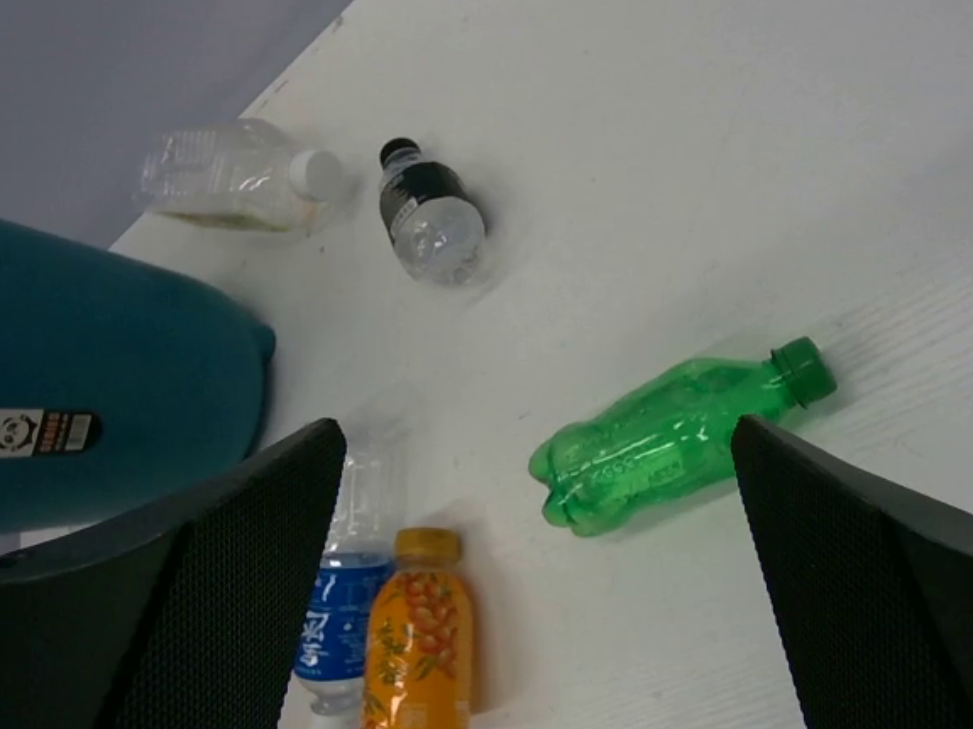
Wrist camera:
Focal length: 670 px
Q1. After giving the photo a quarter turn to the right, is the gripper above or below the green bottle at x=657, y=445?
A1. above

Q2. Suppose someone at the camera is told the orange bottle at x=420, y=618 is rightward of the green bottle at x=657, y=445. Were they told the truth?
A2. no

